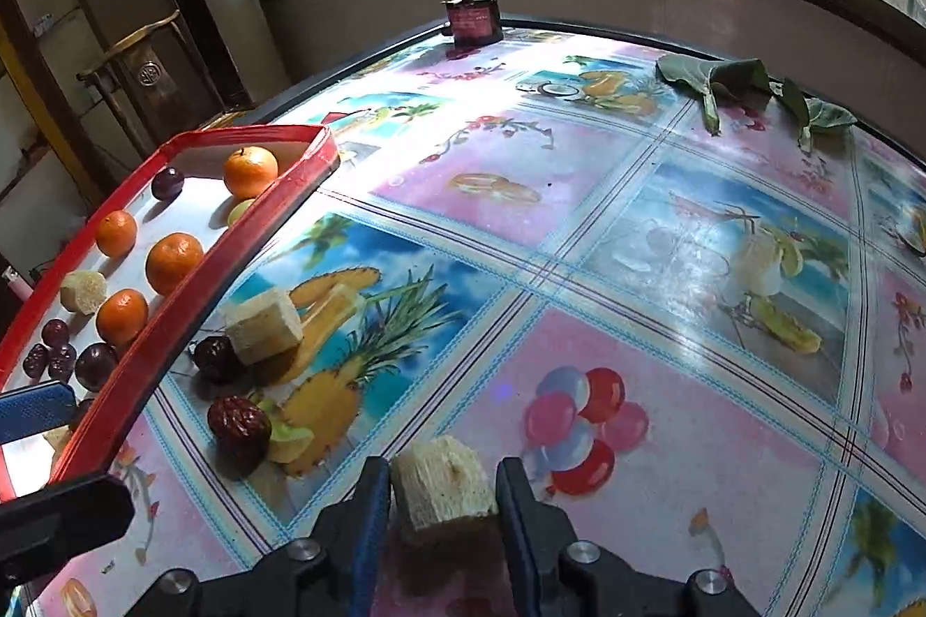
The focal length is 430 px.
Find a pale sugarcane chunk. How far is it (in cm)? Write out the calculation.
Position in the image: (443, 491)
Endpoints: (433, 440), (451, 536)
Size in pixels = √((451 − 433)² + (536 − 440)²) = 98 px
Real size ≈ 2.6 cm
Depth = focal length × real size / size in pixels = 430 × 2.6 / 98 = 11.4 cm
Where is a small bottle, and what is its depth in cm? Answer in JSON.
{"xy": [474, 12], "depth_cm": 34.3}
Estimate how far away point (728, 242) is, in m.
0.164
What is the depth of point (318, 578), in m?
0.074
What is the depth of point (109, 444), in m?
0.162
